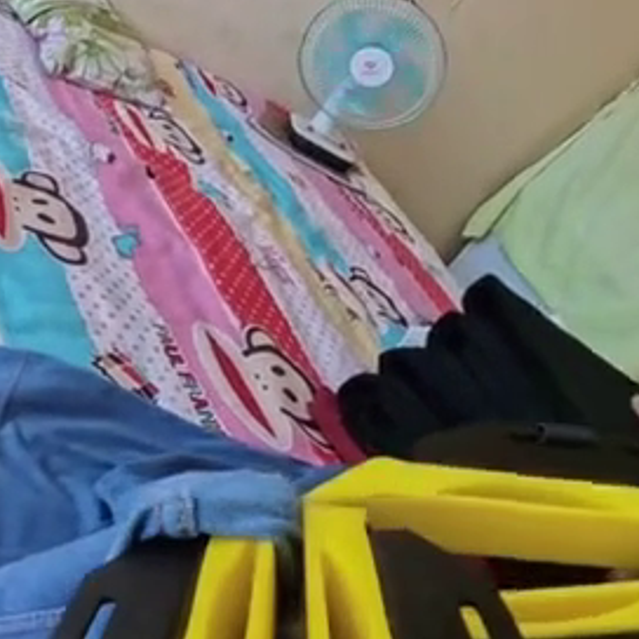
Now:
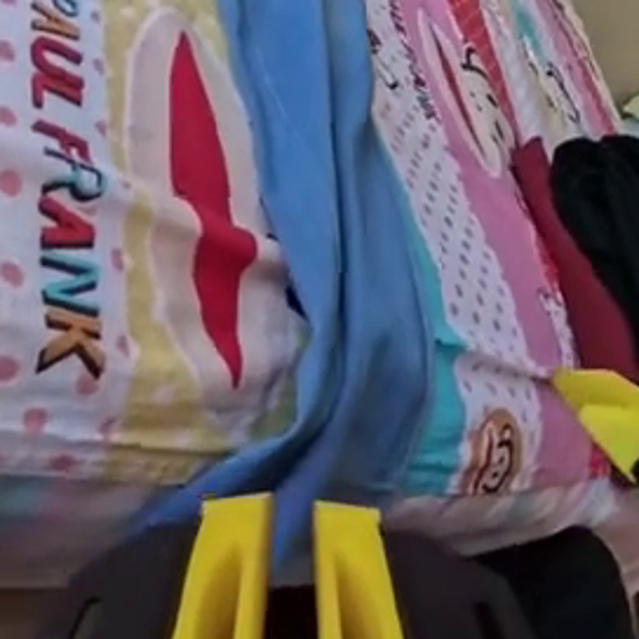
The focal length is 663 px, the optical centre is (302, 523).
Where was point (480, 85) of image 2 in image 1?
[265, 361]
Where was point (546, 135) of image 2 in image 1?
[347, 363]
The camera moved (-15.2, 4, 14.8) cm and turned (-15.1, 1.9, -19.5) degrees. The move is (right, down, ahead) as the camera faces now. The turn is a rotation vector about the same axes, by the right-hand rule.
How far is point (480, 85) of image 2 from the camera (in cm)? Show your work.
In image 1: (265, 361)
Lens distortion: too large to triangulate
Depth by eye ≈ 58.3 cm
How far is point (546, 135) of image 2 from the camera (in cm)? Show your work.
In image 1: (347, 363)
Lens distortion: too large to triangulate
Depth by eye ≈ 73.9 cm
